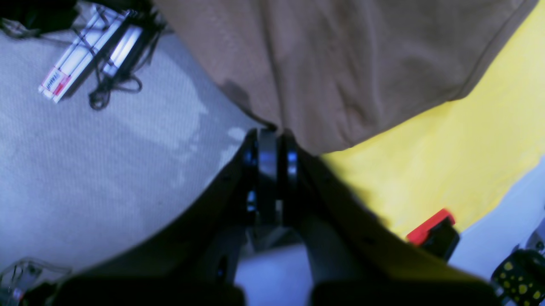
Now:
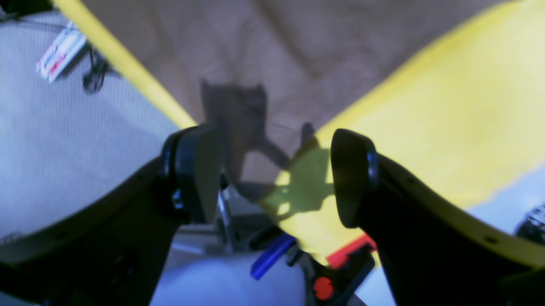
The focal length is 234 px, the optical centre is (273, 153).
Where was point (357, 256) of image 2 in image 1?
[436, 230]
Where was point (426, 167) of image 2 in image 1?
[495, 137]
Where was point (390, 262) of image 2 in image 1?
on the gripper
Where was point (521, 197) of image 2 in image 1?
out of view
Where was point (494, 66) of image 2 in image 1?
out of view
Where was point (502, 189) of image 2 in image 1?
out of view
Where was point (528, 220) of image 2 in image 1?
out of view
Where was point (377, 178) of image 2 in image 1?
on the gripper
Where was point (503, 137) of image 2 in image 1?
out of view
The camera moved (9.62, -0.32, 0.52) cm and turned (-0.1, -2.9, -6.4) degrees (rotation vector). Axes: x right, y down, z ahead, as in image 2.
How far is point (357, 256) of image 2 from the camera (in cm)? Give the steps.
In image 1: (436, 230)
Lens distortion: small
Corrected for the turn = (436, 230) rotated by (0.1, 2.9, 6.4) degrees = (444, 251)
Parallax in x = 444 - 357 = 87 px
Pixels from centre = 444 - 273 = 171 px
Depth = (focal length * move right - pixels from centre * move ahead) / parallax = (234 * 9.62 - 171 * 0.52) / 87 = (2251.08 - 88.92) / 87 = 2162.16 / 87 = 24.9 cm
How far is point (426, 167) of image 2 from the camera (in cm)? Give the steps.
In image 1: (495, 137)
Lens distortion: small
Corrected for the turn = (495, 137) rotated by (0.1, 2.9, 6.4) degrees = (519, 163)
Parallax in x = 519 - 426 = 93 px
Pixels from centre = 519 - 273 = 246 px
Depth = (focal length * move right - pixels from centre * move ahead) / parallax = (234 * 9.62 - 246 * 0.52) / 93 = (2251.08 - 127.92) / 93 = 2123.16 / 93 = 22.8 cm
